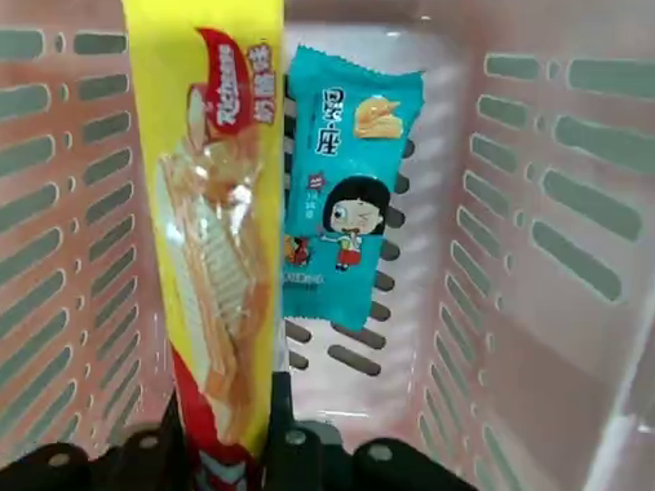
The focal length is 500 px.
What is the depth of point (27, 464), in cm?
10.1
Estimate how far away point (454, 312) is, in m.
0.23
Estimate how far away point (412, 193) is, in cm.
25.0
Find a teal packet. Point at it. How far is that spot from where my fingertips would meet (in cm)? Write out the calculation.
Where the fingertips would meet: at (237, 393), depth: about 15.6 cm
Teal packet: at (357, 111), depth: about 20.6 cm
Forward = object depth - fingertip depth = 20.6 - 15.6 = 5.0 cm
Right of the fingertips: about 4.6 cm
Down from the fingertips: about -9.8 cm
Total distance = sqrt(forward^2 + right^2 + down^2) = sqrt(5.0^2 + 4.6^2 + (-9.8)^2) = 11.9 cm
